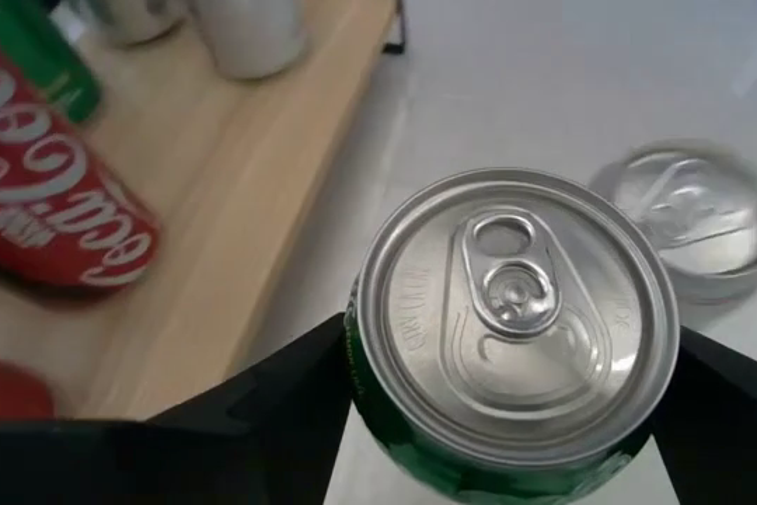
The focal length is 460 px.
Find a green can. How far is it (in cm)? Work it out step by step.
Location: (519, 337)
Edges: (355, 279), (659, 399)
Size in the image = √((659 - 355)² + (399 - 279)²) = 327 px
Actual size ≈ 5.4 cm
Distance = focal length · actual size / size in the image = 460 · 5.4 / 327 = 7.6 cm
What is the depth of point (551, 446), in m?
0.069
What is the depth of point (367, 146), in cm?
31.2
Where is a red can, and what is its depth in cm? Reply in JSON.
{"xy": [56, 197], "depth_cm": 15.5}
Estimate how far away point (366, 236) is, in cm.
27.7
